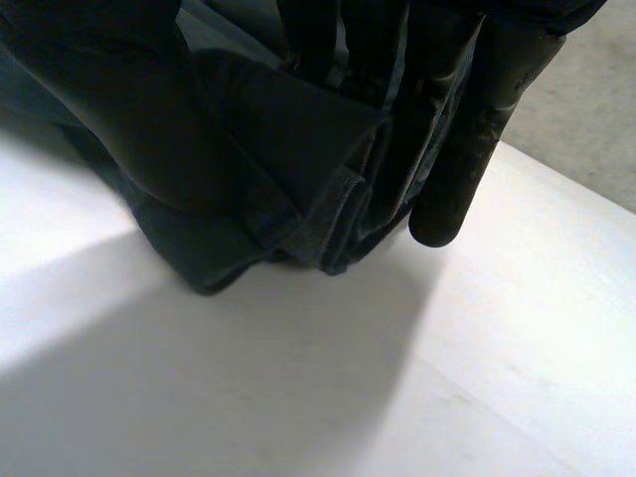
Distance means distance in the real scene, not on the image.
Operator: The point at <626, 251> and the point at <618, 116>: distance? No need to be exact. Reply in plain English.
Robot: About 0.22 m.
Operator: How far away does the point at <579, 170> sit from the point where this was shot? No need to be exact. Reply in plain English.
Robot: The depth is 0.54 m.
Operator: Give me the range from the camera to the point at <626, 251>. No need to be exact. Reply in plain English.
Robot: Looks like 0.38 m.
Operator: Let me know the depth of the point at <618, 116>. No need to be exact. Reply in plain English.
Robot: I'd estimate 0.50 m.
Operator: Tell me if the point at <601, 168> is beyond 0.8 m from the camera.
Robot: nope
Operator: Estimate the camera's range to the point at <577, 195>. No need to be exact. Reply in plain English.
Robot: I'd say 0.48 m.
